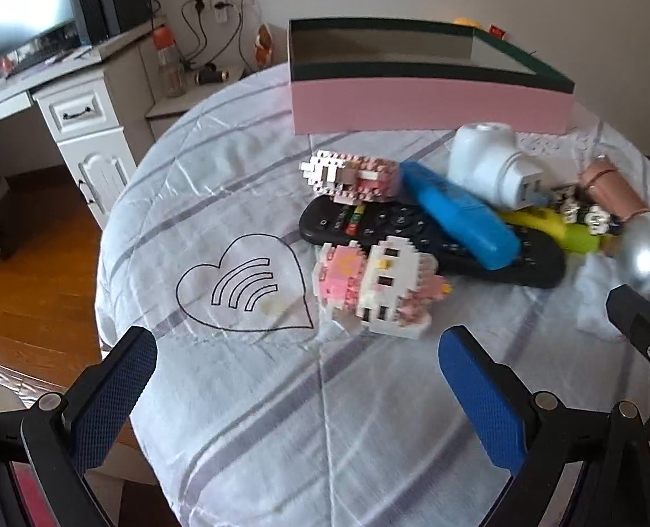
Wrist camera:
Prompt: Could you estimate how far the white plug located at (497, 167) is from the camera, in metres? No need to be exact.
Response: 0.15 m

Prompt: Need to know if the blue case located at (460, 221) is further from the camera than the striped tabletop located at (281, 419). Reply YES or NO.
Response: YES

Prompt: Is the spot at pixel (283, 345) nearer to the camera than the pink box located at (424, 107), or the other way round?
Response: The spot at pixel (283, 345)

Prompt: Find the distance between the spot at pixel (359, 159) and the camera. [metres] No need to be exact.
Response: 0.16 m

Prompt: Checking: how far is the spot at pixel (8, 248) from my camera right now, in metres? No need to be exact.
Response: 1.12 m

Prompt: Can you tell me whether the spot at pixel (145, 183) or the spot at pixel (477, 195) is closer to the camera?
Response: The spot at pixel (477, 195)

